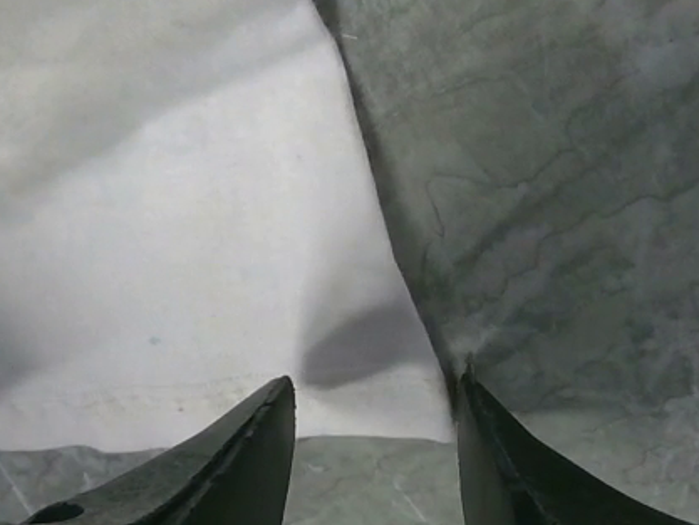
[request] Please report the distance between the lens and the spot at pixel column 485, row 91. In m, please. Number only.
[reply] 0.112
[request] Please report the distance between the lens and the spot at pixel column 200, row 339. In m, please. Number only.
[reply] 0.166
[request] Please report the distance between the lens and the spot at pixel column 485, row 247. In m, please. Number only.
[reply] 0.127
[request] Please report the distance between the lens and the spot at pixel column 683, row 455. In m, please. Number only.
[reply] 0.136
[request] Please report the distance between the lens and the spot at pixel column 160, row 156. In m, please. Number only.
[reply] 0.140
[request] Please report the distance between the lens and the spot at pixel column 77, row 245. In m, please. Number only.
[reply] 0.161
